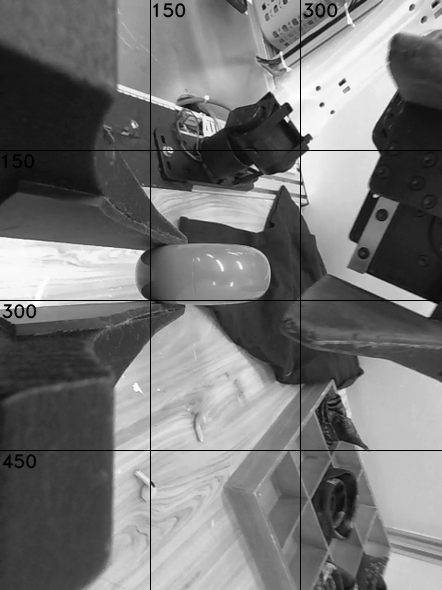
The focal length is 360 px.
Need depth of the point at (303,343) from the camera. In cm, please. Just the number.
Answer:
11.1
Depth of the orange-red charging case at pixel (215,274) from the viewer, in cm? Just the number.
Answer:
11.2
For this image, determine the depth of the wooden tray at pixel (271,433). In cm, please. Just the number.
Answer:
51.2
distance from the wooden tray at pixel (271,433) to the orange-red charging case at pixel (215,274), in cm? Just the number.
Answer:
45.6
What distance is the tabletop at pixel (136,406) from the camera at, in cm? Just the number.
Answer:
37.2
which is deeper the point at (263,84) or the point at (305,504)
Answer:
point at (263,84)
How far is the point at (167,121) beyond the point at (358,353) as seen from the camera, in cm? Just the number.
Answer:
36.8
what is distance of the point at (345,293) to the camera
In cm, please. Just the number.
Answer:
15.1
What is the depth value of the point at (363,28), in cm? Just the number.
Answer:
38.4
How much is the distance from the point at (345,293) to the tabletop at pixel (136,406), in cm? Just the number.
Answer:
28.8
